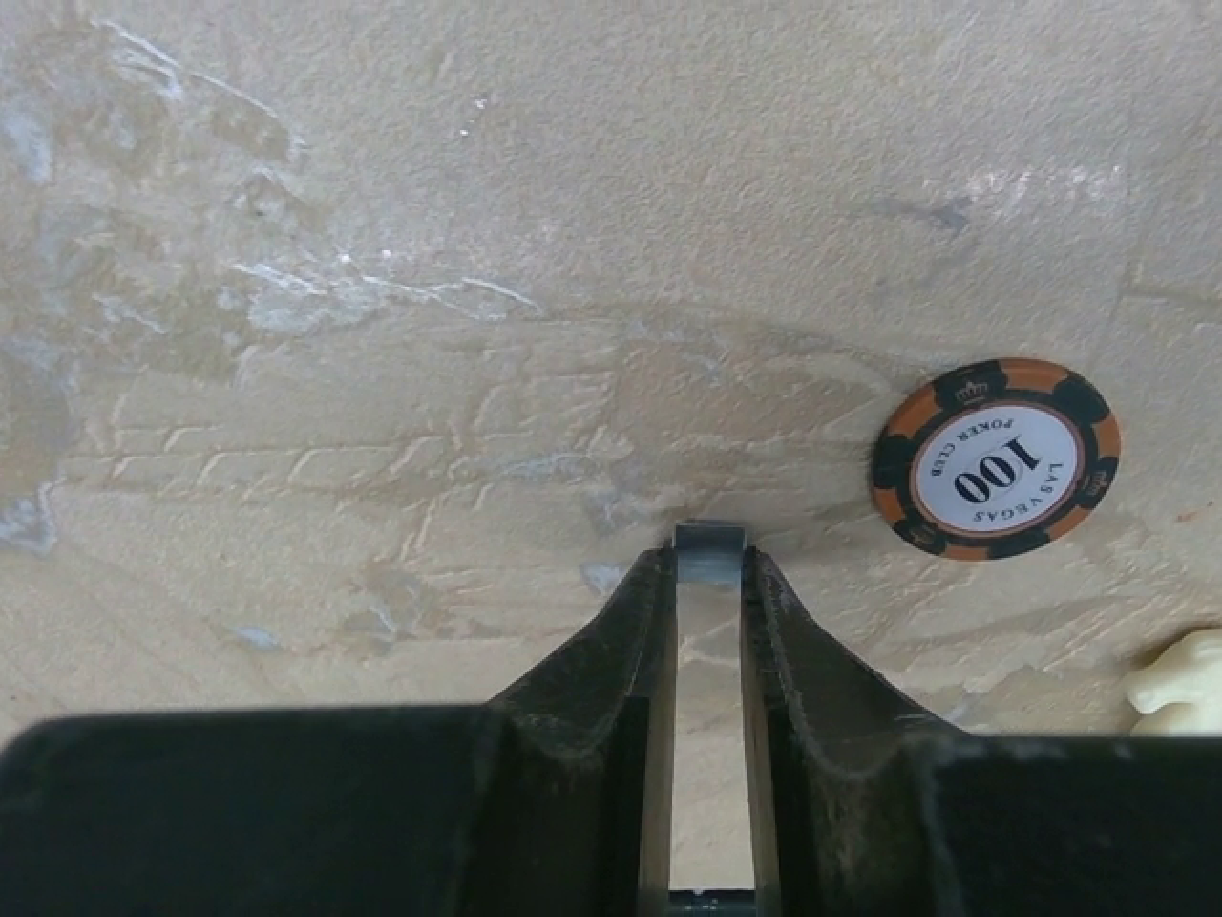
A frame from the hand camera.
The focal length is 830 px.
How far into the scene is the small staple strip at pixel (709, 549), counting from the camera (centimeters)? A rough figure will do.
Close to 15 cm.
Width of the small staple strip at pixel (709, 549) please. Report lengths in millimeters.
I'd put it at 12 mm.
